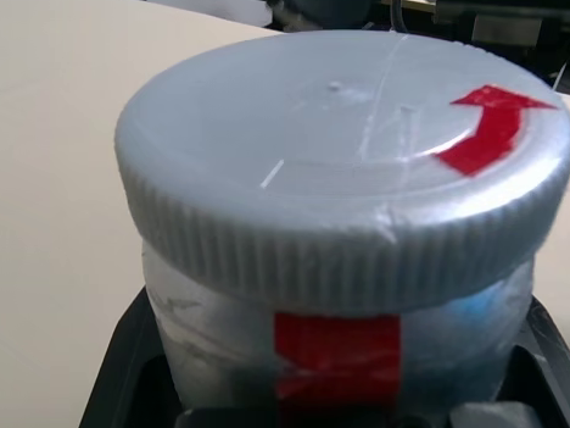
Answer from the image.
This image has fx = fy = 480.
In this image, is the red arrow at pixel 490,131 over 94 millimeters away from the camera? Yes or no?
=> No.
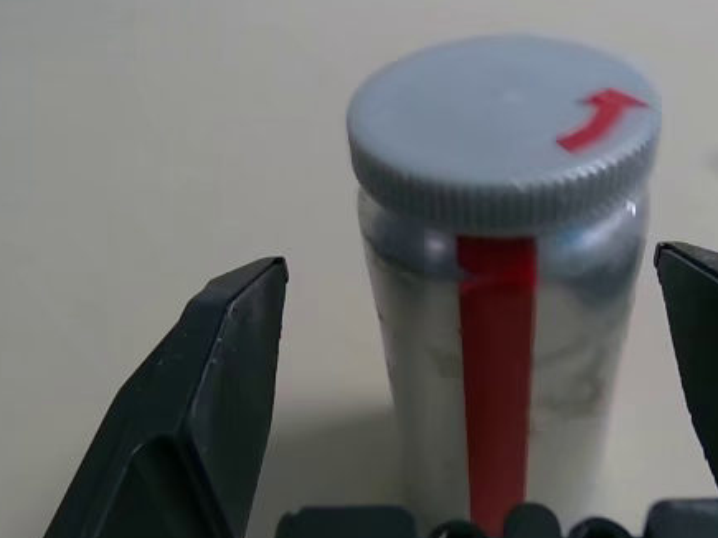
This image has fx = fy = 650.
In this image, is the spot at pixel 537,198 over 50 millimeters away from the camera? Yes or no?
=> Yes.
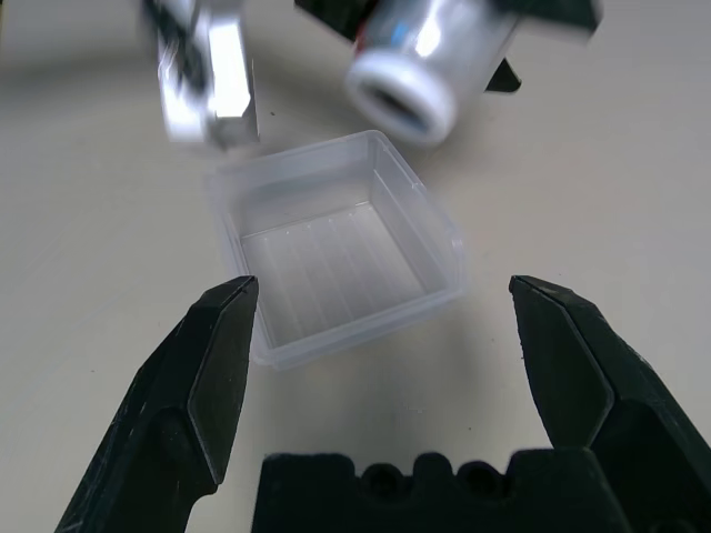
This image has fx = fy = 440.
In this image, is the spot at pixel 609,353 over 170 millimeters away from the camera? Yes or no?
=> No.
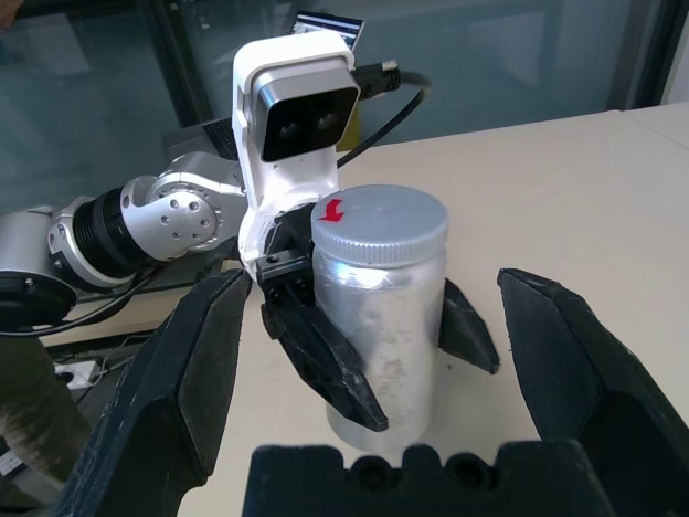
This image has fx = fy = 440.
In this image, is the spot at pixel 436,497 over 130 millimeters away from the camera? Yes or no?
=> No.
